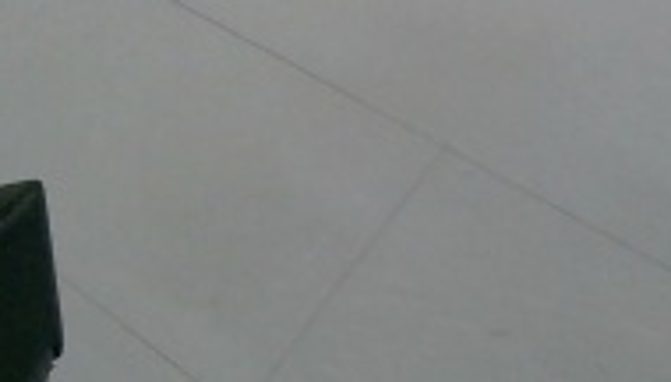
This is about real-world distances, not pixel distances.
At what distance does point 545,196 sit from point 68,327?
133 millimetres

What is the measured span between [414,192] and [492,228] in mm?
24

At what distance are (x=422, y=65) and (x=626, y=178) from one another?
7.0 cm

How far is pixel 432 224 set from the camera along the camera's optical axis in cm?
21.1

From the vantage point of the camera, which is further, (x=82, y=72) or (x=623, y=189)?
(x=82, y=72)

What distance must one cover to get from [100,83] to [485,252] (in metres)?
0.132

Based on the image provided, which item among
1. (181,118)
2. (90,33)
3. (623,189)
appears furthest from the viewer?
(90,33)

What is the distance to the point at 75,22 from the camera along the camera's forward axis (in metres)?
0.260

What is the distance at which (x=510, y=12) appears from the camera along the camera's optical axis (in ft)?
0.803

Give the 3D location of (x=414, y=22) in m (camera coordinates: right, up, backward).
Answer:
(0.026, 0.054, -0.246)

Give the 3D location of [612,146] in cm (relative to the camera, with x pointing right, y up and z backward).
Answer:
(8.0, 1.3, -21.7)

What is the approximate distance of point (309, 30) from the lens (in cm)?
24.9

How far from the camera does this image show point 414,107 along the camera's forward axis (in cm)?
23.0

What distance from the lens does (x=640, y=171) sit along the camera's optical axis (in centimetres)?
21.2

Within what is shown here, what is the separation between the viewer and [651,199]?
20.8 centimetres

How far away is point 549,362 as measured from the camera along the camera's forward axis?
0.622 feet

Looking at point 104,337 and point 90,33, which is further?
point 90,33

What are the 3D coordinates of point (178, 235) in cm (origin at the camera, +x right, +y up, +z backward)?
(-4.4, -1.2, -21.7)

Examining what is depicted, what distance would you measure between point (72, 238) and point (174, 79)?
0.195 feet

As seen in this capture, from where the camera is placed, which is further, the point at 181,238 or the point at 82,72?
the point at 82,72

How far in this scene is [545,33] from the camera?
0.784 ft

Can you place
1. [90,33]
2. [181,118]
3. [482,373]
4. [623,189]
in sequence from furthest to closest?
1. [90,33]
2. [181,118]
3. [623,189]
4. [482,373]

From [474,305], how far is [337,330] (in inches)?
1.42
